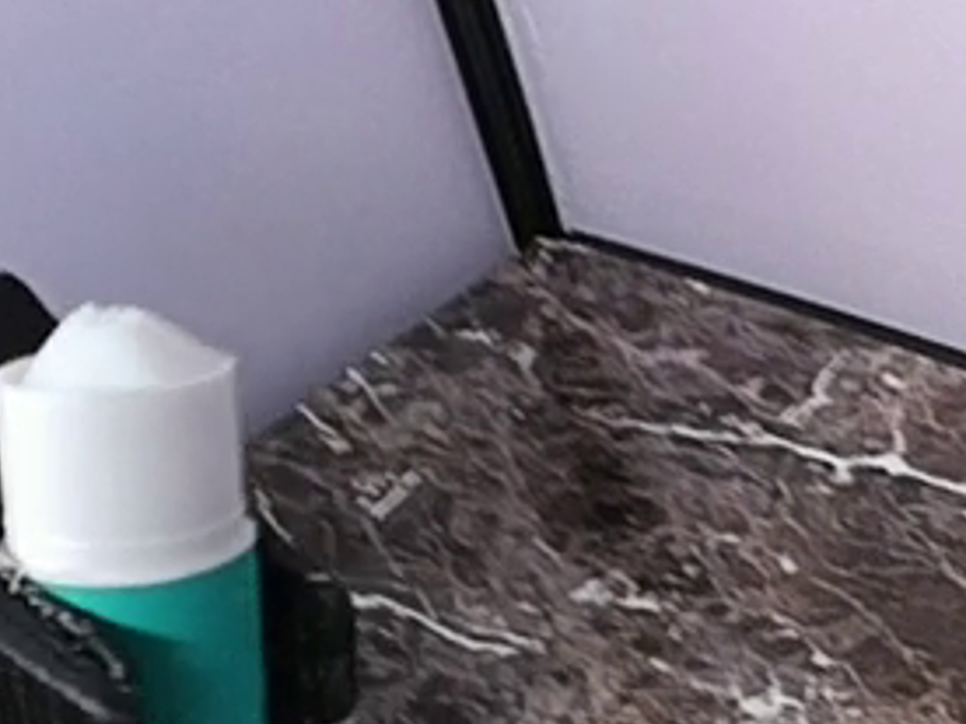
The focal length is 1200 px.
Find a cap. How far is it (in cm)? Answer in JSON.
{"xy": [124, 417], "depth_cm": 9.8}
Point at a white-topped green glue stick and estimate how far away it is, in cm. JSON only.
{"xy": [131, 526], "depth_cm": 10.0}
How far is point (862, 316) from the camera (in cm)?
68.3
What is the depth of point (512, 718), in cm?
51.8
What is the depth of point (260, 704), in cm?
10.7
